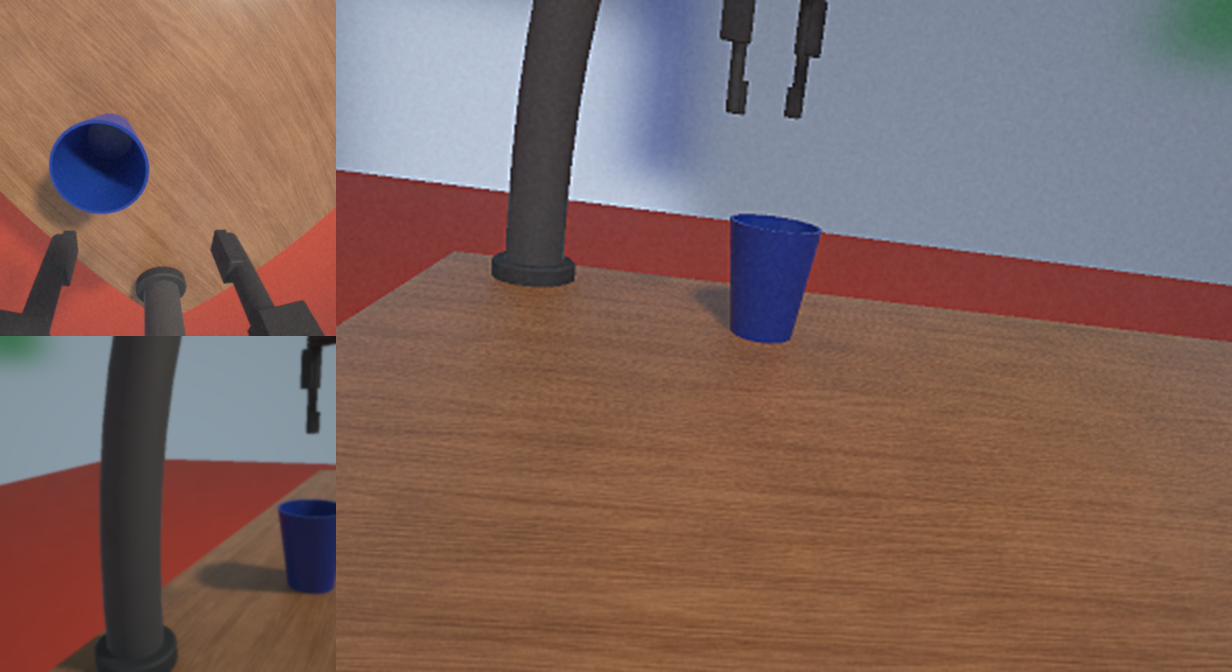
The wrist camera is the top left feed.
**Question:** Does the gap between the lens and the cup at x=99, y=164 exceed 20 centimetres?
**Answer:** Yes.

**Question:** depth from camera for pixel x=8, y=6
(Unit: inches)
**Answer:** Pixel x=8, y=6 sits about 9.5 inches away.

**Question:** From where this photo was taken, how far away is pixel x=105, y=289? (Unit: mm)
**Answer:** I'd estimate 1271 millimetres.

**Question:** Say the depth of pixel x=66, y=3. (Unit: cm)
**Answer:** Around 25.5 centimetres.

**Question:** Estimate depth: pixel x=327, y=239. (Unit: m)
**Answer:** I'd say 1.339 metres.

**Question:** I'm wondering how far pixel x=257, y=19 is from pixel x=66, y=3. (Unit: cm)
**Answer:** It's about 24.9 centimetres.

